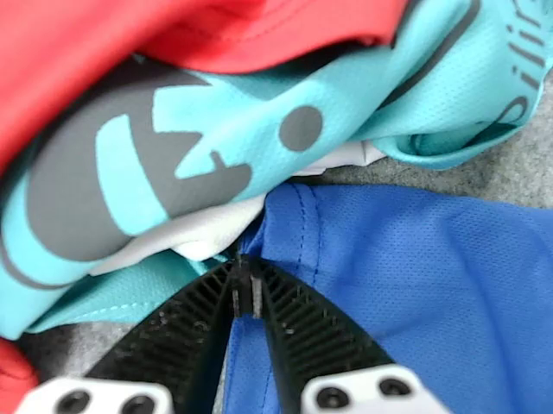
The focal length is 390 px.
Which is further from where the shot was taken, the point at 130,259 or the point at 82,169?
the point at 130,259

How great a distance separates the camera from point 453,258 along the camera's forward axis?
13.1cm

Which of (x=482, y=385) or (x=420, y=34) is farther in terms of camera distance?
(x=482, y=385)

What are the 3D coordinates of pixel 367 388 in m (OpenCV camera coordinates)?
(0.019, 0.035, 0.074)

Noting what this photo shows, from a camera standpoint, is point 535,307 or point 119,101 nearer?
point 119,101

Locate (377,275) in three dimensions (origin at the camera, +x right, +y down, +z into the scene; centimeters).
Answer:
(3.7, 2.5, 13.0)

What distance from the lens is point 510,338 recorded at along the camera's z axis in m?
0.13

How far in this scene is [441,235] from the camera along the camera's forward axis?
0.13m

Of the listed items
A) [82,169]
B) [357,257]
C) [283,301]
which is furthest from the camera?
[357,257]

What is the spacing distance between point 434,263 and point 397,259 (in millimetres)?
12

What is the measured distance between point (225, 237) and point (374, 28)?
0.07 meters

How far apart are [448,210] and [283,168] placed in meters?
0.08

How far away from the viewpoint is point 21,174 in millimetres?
87

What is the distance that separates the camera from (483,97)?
10.0 centimetres

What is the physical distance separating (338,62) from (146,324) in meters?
0.08

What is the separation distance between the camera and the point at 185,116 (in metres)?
0.08

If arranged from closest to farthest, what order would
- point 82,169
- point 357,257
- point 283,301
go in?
point 82,169 → point 283,301 → point 357,257

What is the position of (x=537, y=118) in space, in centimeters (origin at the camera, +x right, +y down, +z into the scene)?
(10.4, -3.2, 15.0)

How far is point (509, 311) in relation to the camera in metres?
0.13

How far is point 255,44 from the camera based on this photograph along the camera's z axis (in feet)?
0.28

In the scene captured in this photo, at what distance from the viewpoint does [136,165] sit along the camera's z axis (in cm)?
8.1

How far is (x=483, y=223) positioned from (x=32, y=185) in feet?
0.44
